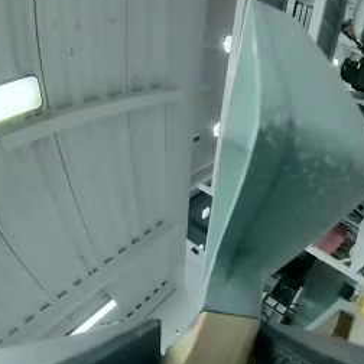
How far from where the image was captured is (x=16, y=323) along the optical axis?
188.3 centimetres

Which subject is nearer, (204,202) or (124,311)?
(124,311)

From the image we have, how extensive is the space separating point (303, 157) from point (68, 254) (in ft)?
8.615

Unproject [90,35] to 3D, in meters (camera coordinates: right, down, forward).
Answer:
(-0.726, -1.153, 1.548)

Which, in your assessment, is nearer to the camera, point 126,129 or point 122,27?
point 122,27

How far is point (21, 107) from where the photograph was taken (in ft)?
3.663

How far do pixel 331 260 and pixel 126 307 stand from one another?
348.2cm

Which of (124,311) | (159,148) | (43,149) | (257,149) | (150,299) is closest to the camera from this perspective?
(257,149)

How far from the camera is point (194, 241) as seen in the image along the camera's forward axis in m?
5.515

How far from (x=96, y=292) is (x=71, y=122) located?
6.959ft

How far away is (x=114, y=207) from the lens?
8.171 feet

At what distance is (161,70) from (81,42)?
859mm

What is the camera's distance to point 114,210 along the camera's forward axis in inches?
98.61

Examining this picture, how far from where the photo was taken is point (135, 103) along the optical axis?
1896 millimetres

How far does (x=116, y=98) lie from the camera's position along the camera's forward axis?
1846 mm

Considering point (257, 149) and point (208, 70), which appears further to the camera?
point (208, 70)

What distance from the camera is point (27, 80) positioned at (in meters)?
1.079

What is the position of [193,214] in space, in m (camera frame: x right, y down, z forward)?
(0.315, 0.964, 6.454)

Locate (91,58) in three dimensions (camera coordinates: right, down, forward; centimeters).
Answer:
(-73.1, -100.0, 164.6)

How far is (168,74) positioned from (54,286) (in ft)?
8.698

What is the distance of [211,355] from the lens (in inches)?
2.53

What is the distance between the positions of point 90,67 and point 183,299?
4.203 meters

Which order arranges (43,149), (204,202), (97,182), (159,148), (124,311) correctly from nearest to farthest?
(43,149)
(97,182)
(159,148)
(124,311)
(204,202)
